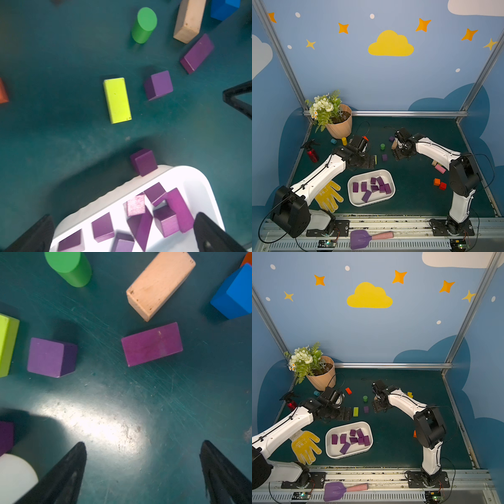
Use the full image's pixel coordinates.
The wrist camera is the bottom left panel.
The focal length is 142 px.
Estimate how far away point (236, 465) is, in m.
0.177
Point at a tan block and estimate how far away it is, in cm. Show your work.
Position in the image: (159, 284)
Edges: (145, 268), (173, 293)
Apparent size = sqrt((173 - 145)**2 + (293 - 268)**2) = 38 px
Real size ~ 3.1 cm
Distance from the camera = focal length * real size / apparent size = 142 * 3.1 / 38 = 11.6 cm
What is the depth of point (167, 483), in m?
0.177
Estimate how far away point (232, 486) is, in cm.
6.5
